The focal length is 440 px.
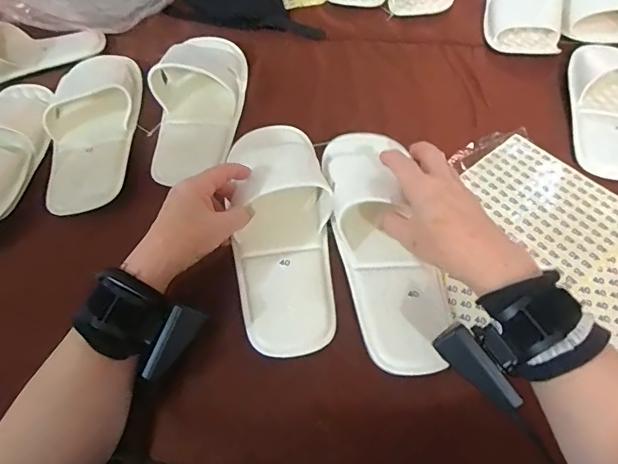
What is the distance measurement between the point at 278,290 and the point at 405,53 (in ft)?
1.380

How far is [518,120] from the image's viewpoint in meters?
0.573

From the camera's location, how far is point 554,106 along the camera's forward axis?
1.889 ft

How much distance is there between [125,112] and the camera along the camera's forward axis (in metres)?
0.578

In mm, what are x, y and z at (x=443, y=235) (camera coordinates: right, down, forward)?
(102, 3, 334)

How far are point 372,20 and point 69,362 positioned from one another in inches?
25.14

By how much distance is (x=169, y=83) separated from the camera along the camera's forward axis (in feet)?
2.082

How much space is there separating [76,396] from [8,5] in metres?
0.657

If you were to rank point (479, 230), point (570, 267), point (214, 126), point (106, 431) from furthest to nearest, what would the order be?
1. point (214, 126)
2. point (570, 267)
3. point (106, 431)
4. point (479, 230)

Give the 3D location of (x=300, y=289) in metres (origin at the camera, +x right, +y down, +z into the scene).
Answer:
(-0.008, 0.056, 0.433)

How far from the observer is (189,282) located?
1.408 ft

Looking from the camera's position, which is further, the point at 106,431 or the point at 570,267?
the point at 570,267

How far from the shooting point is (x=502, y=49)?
64.0 centimetres

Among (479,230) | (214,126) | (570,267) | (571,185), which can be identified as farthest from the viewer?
(214,126)

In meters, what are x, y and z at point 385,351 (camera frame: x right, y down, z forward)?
(0.068, 0.106, 0.394)

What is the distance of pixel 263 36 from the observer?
0.690m

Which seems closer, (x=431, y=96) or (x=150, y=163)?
(x=150, y=163)

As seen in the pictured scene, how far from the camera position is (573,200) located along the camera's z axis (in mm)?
499

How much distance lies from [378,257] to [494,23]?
1.519 ft

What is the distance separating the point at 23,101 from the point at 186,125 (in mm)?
228

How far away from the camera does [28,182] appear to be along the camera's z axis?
21.23 inches

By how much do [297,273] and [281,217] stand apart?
75mm

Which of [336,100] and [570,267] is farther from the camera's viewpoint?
[336,100]
